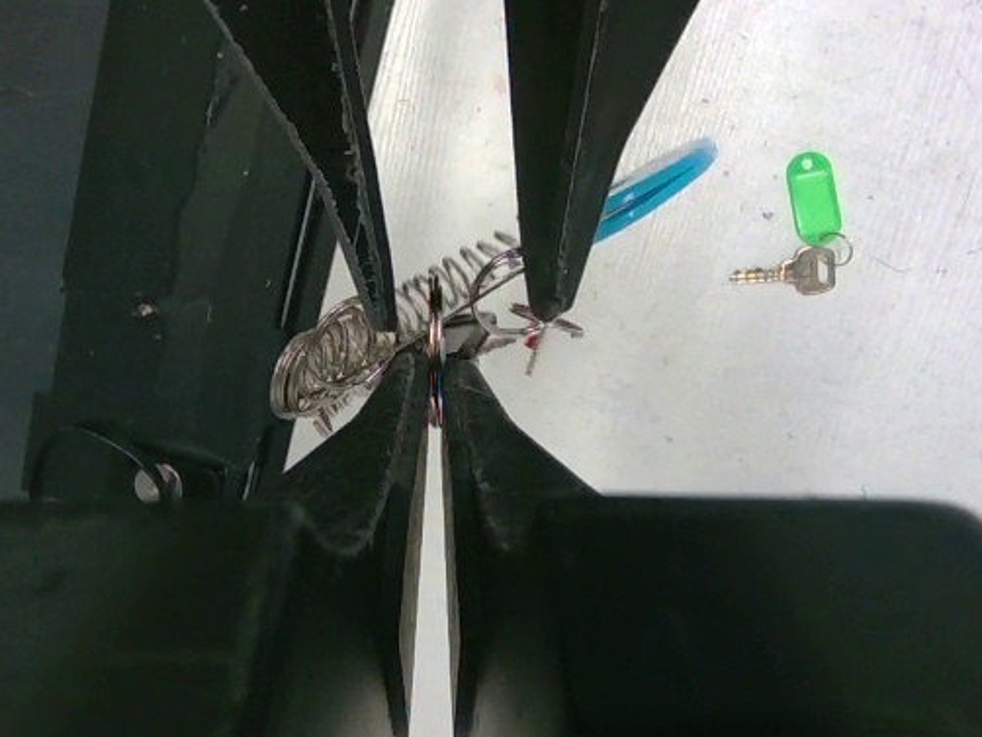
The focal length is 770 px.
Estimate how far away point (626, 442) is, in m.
0.428
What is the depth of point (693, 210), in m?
0.409
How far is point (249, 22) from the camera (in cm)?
9.1
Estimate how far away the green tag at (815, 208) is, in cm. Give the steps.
True size ≈ 4.7 cm
Edge pixels: (806, 153), (822, 242)
Size in pixels = √((822 − 806)² + (242 − 153)²) = 90 px
Distance from the camera = focal length × true size ÷ size in pixels = 770 × 4.7 ÷ 90 = 40.2 cm
